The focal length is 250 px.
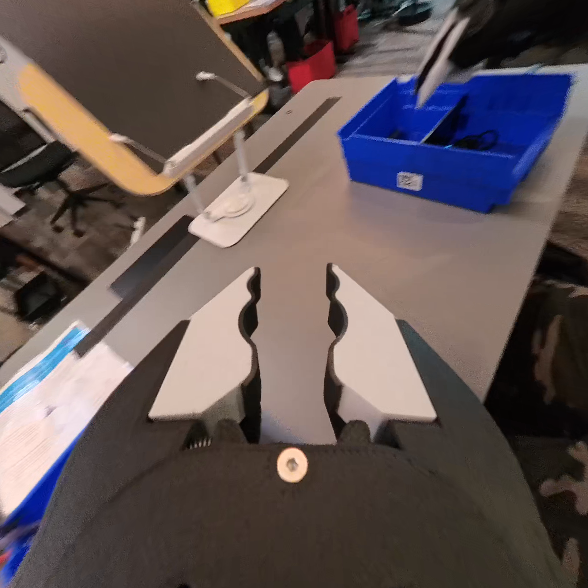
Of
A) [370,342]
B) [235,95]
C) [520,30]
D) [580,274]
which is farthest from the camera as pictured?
[580,274]

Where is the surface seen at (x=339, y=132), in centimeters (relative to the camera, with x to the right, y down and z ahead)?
(8.5, -30.1, 45.9)

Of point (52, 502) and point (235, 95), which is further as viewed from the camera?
point (235, 95)

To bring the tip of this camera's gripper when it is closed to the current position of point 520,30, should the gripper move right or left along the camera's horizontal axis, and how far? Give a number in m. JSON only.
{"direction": "right", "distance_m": 0.293}

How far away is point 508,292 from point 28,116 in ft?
14.589

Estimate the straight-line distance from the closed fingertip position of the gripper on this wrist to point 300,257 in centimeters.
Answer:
31.1

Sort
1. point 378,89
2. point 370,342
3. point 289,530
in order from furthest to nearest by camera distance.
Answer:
point 378,89
point 370,342
point 289,530

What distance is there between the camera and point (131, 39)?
0.409m

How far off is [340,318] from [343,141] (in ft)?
1.545

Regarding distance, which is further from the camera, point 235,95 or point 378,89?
point 378,89

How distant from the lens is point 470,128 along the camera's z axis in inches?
19.08

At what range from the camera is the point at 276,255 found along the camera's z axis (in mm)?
477

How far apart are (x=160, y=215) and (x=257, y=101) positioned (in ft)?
6.207

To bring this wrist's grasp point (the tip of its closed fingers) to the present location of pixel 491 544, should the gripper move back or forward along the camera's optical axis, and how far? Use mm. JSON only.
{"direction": "back", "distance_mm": 112}

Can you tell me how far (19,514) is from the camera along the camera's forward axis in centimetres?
24.8

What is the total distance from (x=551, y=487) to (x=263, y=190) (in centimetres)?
66.3

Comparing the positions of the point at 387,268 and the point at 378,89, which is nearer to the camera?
the point at 387,268

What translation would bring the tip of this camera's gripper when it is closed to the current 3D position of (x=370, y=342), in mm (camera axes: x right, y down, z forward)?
(26, 32, -69)

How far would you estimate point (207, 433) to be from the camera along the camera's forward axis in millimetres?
64

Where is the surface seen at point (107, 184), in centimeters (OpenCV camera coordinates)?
(-184.7, -108.5, 243.7)

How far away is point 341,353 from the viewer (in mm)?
79

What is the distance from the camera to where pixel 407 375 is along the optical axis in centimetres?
7.2

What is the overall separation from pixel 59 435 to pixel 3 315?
7.734 ft

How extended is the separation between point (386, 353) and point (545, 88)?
1.947 ft

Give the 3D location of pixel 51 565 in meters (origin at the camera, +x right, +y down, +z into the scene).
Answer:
(-0.040, 0.044, 0.040)

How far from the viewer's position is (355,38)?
9.326ft

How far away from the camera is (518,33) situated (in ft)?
1.059
